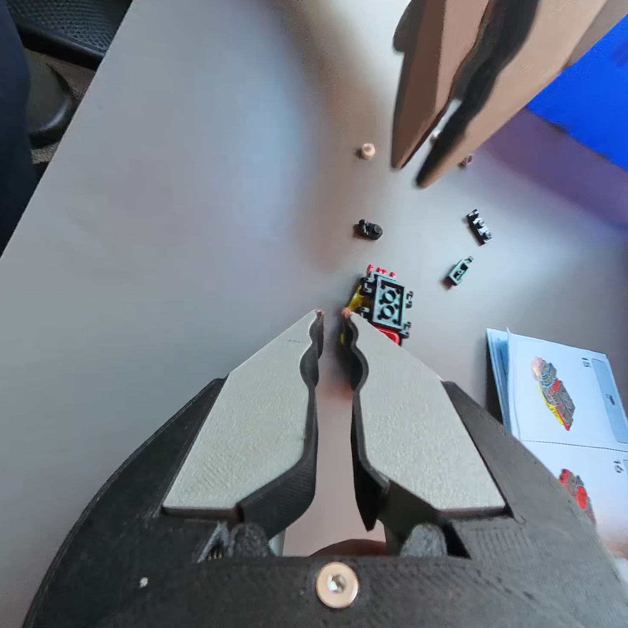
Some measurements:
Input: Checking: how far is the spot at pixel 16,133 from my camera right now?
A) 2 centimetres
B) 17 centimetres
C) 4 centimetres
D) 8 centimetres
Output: B
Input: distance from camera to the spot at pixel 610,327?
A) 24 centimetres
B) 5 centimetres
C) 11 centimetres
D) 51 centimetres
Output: A
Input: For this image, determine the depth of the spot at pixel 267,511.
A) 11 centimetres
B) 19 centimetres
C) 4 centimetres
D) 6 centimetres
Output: D
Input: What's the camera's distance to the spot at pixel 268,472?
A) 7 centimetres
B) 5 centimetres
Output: A
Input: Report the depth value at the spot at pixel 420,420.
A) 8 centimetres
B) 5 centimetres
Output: A
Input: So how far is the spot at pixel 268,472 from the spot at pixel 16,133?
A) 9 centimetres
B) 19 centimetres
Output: B
